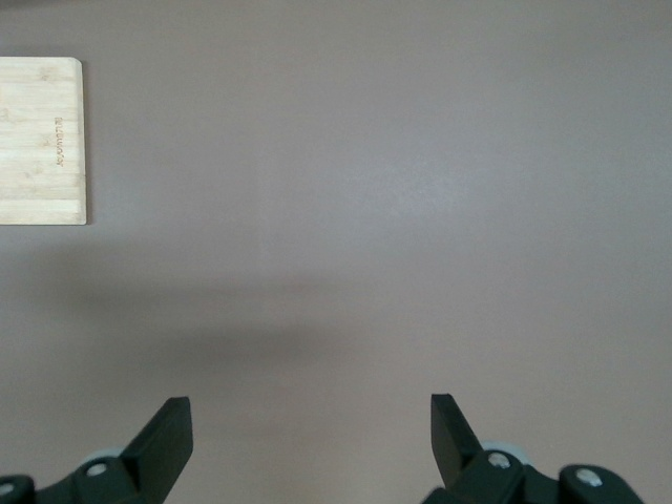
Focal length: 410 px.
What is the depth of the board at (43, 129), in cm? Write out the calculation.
Real size ≈ 23.8 cm
Edge pixels: (43, 58), (43, 224)
Apparent size = 224 − 58 = 166 px
Distance from the camera = focal length × real size / apparent size = 410 × 23.8 / 166 = 58.8 cm
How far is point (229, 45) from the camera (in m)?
0.59
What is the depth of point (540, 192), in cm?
59.4
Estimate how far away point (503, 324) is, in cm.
60.6
